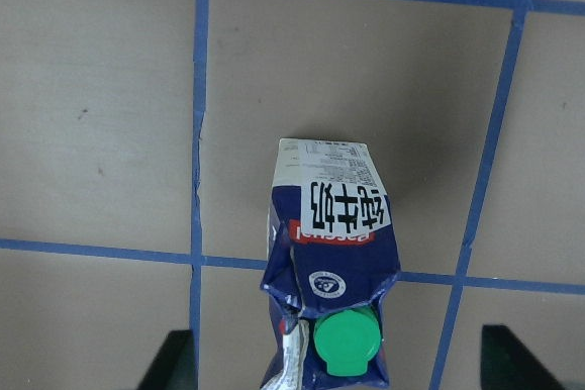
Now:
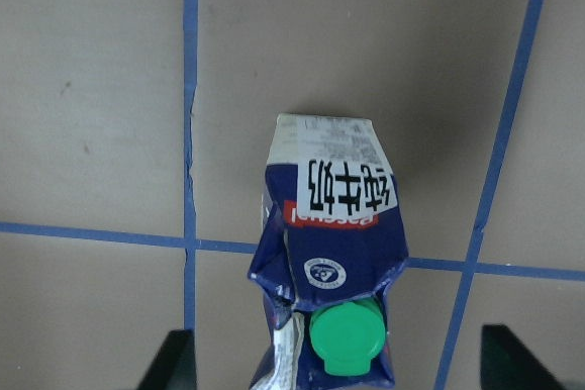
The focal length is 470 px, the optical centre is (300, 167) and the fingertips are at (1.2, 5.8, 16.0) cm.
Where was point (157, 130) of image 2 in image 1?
[167, 153]
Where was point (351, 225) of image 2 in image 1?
[349, 242]
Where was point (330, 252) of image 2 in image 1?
[332, 265]
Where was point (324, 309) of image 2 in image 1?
[327, 316]
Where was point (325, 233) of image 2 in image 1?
[327, 249]
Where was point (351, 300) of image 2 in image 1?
[350, 308]
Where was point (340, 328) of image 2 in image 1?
[341, 333]
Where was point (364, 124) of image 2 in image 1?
[359, 148]
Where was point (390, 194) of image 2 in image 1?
[384, 213]
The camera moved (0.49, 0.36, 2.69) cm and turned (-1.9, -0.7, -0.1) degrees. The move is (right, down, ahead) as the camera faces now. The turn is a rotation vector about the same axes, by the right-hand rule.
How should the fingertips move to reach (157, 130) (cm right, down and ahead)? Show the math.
In image 1: (167, 153)
Lens distortion: small
Corrected for the turn = (167, 153) rotated by (1.9, 0.7, 0.1) degrees = (173, 137)
Disparity in x = 173 − 157 = 16 px
Pixels from centre = 173 − 300 = -127 px
Depth = (focal length × move right − pixels from centre × move ahead) / disparity = (470 × 0.49 − (-127) × 2.69) / 16 = (230.3 − (-341.63)) / 16 = 571.93 / 16 = 35.7 cm
Right of the camera = (x − centre x) × depth / focal length = (157 − 300) × 35.7 / 470 = -10.9 cm
Down from the camera = (y − centre y) × depth / focal length = (130 − 167) × 35.7 / 470 = -2.8 cm
Offset = (right, down, depth) − fingertips = (-10.9, -2.8, 35.7) − (1.2, 5.8, 16.0) = (-12.1, -8.6, 19.7) cm
Between the fingers? no
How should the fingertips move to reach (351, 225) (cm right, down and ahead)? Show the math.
In image 1: (349, 242)
Lens distortion: small
Corrected for the turn = (349, 242) rotated by (1.9, 0.7, 0.1) degrees = (354, 226)
Disparity in x = 354 − 351 = 3 px, too small to triangulate
Depth by eye ≈ 22.2 cm
Right of the camera = (x − centre x) × depth / focal length = (351 − 300) × 22.2 / 470 = 2.4 cm
Down from the camera = (y − centre y) × depth / focal length = (225 − 167) × 22.2 / 470 = 2.7 cm
Offset = (right, down, depth) − fingertips = (2.4, 2.7, 22.2) − (1.2, 5.8, 16.0) = (1.2, -3.1, 6.2) cm
Between the fingers? no
